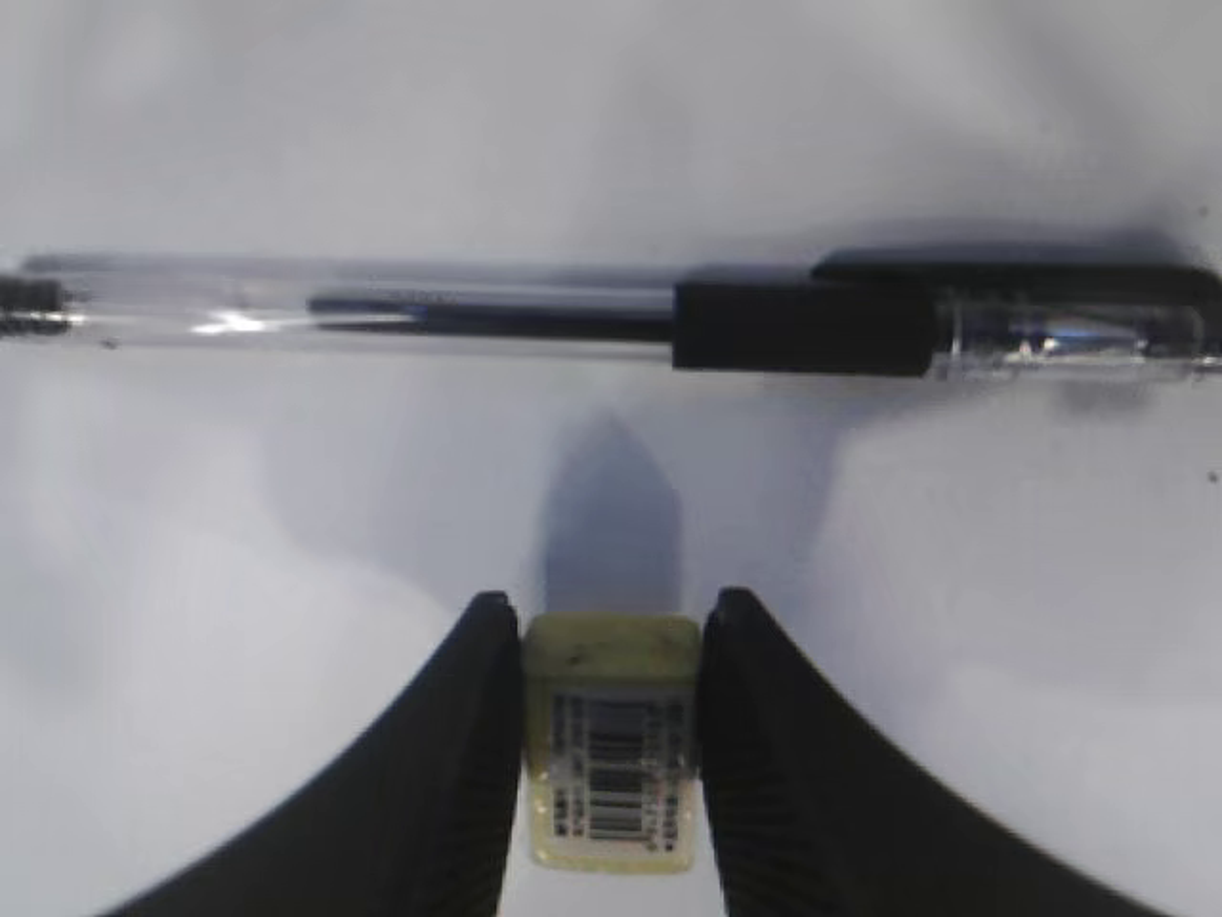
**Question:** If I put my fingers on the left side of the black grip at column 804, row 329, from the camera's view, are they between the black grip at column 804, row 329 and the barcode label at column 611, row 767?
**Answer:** yes

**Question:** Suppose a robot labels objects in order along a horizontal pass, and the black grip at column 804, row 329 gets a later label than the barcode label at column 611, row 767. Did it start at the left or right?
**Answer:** left

